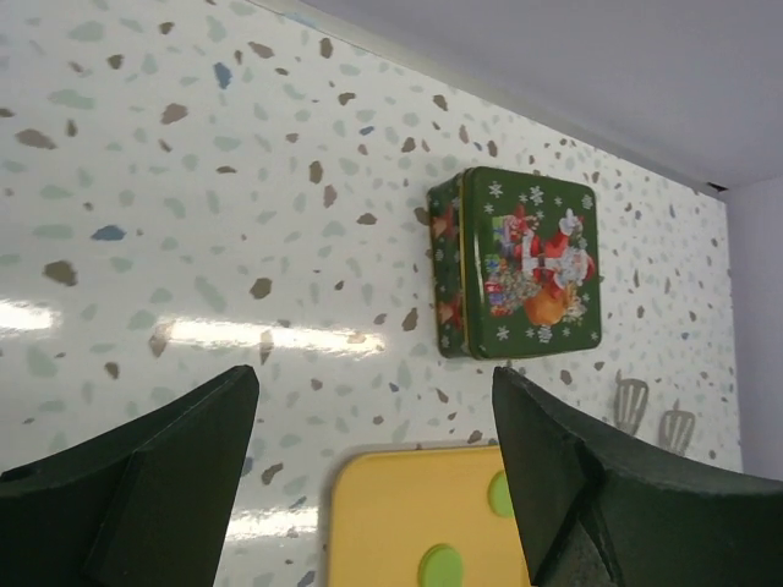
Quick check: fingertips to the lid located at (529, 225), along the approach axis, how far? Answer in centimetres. 26.2
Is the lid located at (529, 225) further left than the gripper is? no
